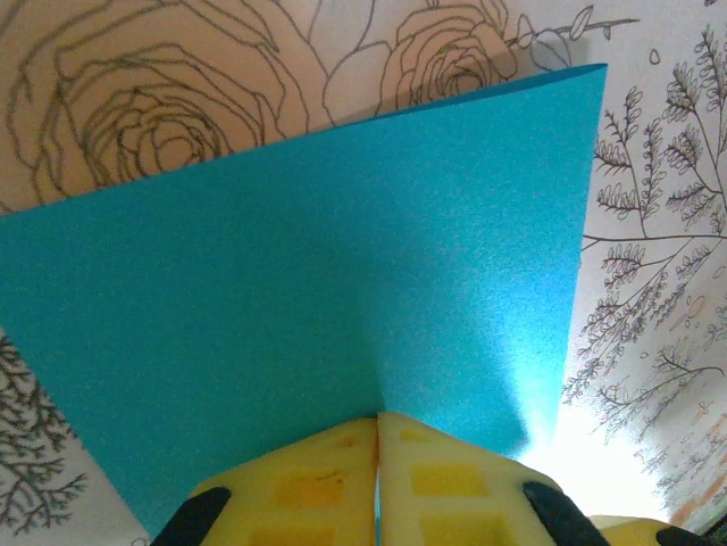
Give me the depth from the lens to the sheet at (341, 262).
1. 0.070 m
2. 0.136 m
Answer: 1
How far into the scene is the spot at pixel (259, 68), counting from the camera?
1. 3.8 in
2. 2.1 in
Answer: 2
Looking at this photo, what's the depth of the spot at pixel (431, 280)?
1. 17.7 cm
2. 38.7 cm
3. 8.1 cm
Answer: 3
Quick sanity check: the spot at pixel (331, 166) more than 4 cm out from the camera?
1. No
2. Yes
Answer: 2
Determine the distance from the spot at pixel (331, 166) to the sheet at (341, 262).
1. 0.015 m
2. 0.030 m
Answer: 1
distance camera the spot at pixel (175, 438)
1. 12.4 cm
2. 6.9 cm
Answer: 2
